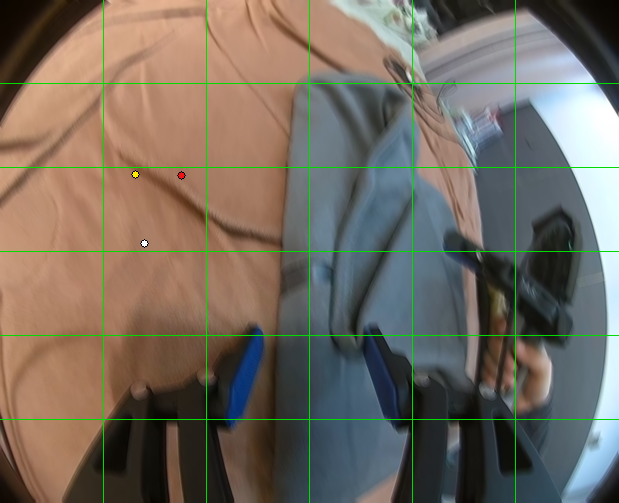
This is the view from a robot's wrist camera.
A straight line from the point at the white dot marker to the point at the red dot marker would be 4.2 cm long.
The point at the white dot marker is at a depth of 9.2 cm.
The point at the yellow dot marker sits 9.1 cm from the camera.
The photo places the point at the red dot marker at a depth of 10.7 cm.
